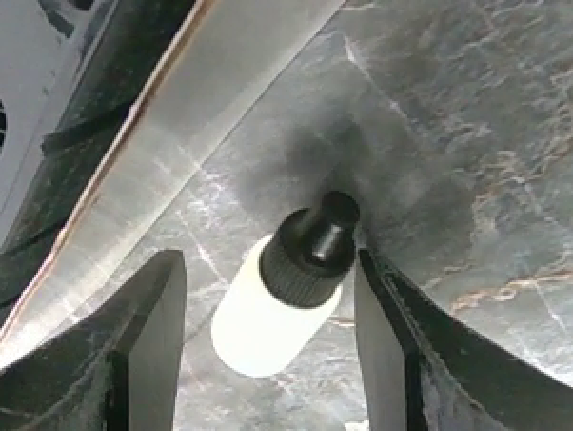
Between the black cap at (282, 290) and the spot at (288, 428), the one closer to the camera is the black cap at (282, 290).
